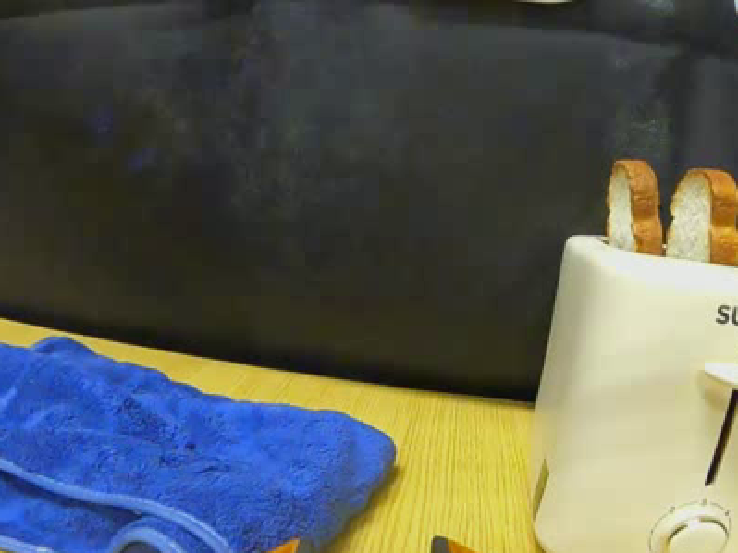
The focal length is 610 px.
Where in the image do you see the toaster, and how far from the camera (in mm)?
(690, 430), 206 mm

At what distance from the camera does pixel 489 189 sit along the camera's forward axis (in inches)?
17.17

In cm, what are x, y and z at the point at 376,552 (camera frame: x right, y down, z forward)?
(0.3, 15.6, 26.4)

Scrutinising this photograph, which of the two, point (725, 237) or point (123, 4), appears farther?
point (123, 4)

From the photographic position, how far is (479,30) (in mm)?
400

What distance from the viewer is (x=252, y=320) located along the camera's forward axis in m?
0.515

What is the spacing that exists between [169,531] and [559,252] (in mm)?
358

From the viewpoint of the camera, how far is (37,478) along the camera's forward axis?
233mm

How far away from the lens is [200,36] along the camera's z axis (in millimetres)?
427

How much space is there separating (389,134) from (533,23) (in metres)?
0.149

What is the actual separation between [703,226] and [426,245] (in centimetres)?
22.0

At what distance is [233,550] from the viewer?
0.201 metres

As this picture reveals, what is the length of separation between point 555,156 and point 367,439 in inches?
10.62

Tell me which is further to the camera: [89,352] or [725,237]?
[89,352]

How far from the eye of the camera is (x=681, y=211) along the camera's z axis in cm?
34.0

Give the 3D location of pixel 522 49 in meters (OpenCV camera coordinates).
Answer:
(0.114, -0.194, 0.399)

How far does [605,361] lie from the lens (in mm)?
229

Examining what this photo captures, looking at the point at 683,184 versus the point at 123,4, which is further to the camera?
the point at 123,4
